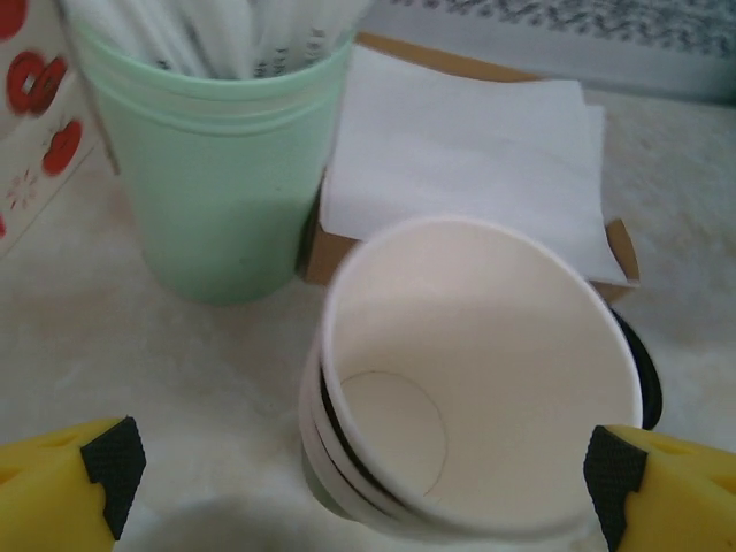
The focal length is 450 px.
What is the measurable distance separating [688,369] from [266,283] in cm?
31.3

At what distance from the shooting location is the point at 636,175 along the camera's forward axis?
1.452ft

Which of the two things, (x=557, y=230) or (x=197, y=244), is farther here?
(x=557, y=230)

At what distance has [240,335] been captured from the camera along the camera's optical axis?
0.269 metres

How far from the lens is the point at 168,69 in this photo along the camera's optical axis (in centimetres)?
14.5

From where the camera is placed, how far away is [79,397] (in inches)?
9.15

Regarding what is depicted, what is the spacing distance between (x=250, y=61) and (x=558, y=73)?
0.498 metres

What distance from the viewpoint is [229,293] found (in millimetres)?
268

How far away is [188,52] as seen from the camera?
0.141 metres

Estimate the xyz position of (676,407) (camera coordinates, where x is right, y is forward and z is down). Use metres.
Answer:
(0.221, 0.313, 0.089)

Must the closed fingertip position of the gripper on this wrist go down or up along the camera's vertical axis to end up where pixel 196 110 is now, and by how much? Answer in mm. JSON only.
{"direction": "up", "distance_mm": 93}

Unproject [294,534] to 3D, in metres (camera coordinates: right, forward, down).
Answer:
(-0.032, 0.223, 0.126)

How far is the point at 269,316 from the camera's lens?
0.280 m

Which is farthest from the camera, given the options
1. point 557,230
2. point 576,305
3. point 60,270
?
point 557,230

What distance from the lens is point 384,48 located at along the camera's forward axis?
37.2cm

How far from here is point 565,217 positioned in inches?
12.44

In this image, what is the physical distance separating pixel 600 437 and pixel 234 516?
0.627 feet

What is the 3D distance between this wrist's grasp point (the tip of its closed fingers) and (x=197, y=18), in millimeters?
125

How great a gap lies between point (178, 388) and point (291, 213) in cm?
11.4

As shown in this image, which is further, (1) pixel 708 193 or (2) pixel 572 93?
(1) pixel 708 193

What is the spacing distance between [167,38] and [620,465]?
0.530 feet

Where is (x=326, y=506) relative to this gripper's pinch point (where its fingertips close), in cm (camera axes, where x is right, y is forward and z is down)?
(-1.8, 13.7, 8.2)

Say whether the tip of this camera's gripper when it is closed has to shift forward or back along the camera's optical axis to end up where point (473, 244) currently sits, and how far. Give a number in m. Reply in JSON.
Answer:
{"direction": "forward", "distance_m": 0.058}

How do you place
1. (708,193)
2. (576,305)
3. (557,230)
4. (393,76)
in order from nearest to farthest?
(576,305)
(557,230)
(393,76)
(708,193)

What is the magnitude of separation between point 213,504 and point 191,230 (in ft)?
0.443

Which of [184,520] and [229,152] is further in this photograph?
[184,520]

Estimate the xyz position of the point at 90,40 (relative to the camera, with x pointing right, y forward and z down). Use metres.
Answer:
(-0.087, 0.144, -0.077)
